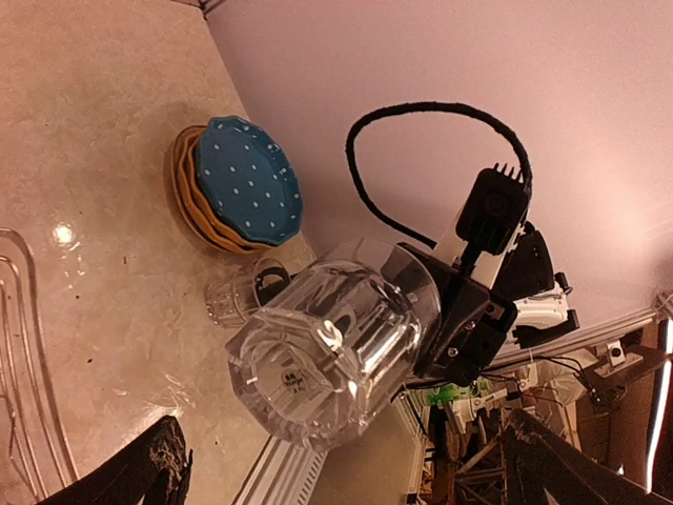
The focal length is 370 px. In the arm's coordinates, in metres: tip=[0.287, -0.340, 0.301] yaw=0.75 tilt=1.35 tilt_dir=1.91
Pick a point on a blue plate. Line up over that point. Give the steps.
Blue plate: pixel (247, 181)
Going straight down, the gripper lands at: (35, 429)
Gap right in the picture ≈ 0.134 m
Gap up in the picture ≈ 0.363 m
Picture right, in the arm's axes = (cos(yaw), sin(yaw)) = (cos(0.75), sin(0.75)) = (0.732, 0.682)
Picture up, in the arm's axes = (-sin(yaw), cos(yaw)) = (-0.682, 0.732)
Move = gap right × picture right + gap up × picture up = 0.134 × (0.732, 0.682) + 0.363 × (-0.682, 0.732) = (-0.149, 0.357) m
Target = tip + move = (0.287, -0.340) + (-0.149, 0.357) = (0.138, 0.017) m
Length of the move = √((-0.149)² + 0.357²) = 0.387 m
Lined up to begin with (within 0.02 m)? 0.387 ≥ 0.02, so no
